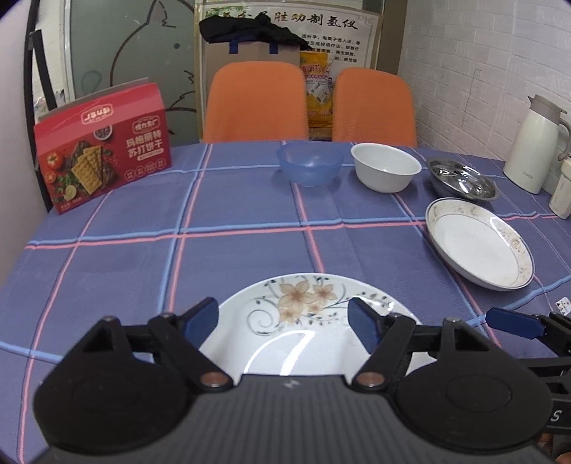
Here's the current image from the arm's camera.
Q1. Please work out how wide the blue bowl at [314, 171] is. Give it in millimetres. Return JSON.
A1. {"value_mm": 89}

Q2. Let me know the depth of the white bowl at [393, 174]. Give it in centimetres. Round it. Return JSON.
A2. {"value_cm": 35}

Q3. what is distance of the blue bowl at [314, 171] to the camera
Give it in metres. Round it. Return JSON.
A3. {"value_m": 0.36}

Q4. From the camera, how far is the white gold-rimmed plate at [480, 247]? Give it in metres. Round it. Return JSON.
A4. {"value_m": 0.30}

